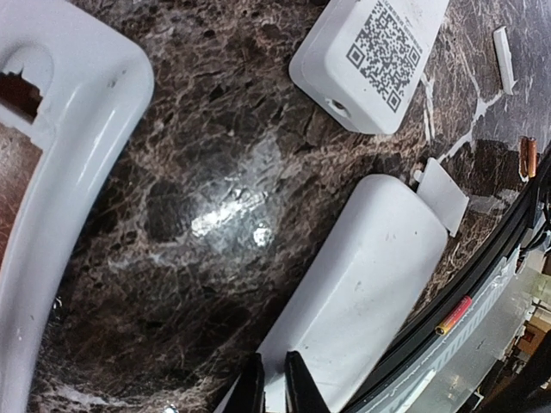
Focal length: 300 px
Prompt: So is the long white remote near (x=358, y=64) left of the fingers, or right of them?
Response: right

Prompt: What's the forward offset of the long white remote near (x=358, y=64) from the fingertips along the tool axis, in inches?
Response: 0.7 in

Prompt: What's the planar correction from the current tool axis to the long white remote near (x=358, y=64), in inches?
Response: right by 0.8 in and up by 3.7 in

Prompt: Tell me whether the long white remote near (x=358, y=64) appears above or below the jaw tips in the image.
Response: above

